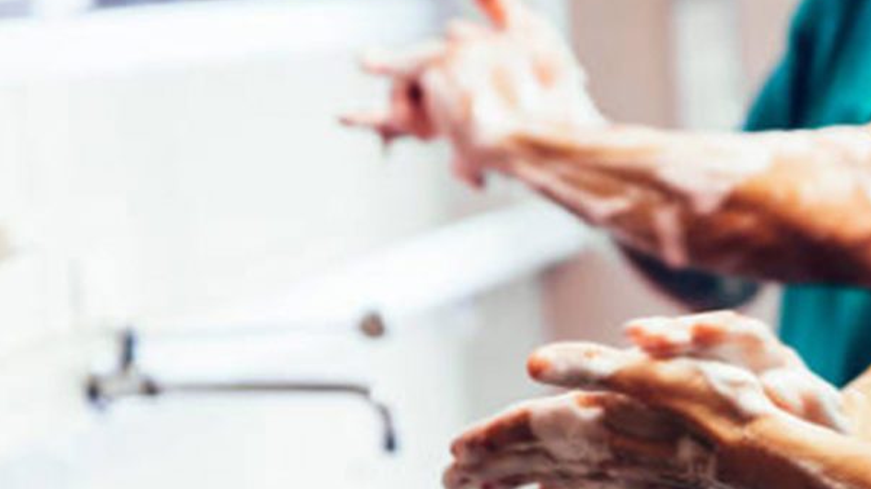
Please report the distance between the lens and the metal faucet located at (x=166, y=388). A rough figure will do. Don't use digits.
One hundred sixty-two centimetres

